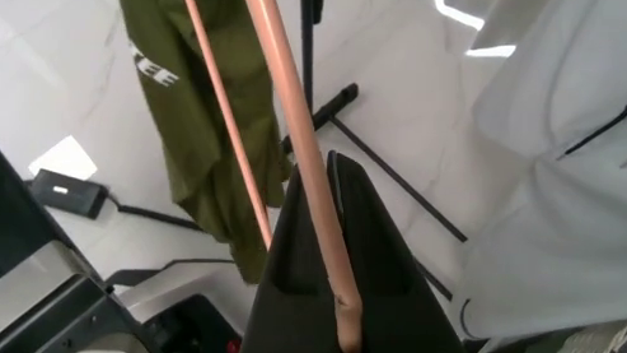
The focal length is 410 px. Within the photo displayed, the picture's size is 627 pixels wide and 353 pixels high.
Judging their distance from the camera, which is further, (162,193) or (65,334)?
(162,193)

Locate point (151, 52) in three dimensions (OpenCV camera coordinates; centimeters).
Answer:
(-15.3, -11.7, 38.0)

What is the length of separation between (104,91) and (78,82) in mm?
100

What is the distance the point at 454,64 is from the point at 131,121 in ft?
3.405

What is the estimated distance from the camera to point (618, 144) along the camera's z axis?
400 millimetres

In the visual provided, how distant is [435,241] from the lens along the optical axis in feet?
3.731

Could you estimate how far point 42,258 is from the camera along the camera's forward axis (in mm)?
420

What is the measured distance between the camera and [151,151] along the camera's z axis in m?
1.218

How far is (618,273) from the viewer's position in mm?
413

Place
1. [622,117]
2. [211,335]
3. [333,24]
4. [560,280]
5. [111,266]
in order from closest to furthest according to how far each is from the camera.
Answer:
[622,117] → [560,280] → [211,335] → [111,266] → [333,24]

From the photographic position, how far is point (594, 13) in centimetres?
45.9

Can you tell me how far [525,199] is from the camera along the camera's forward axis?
2.174ft

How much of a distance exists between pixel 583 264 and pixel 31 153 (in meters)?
1.378

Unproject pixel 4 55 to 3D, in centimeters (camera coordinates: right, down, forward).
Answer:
(-104.2, -40.8, 131.9)

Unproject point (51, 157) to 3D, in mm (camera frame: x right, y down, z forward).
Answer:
(-792, -58, 1196)

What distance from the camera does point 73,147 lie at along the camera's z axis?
1.211 m

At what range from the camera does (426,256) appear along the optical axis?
3.681ft

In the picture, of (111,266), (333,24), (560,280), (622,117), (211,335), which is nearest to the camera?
(622,117)

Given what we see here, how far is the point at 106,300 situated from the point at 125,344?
5.7 cm

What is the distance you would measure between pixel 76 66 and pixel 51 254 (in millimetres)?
1117

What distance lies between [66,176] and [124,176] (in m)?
0.160

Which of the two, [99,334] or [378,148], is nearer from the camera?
[99,334]

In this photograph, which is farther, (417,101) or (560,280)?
(417,101)
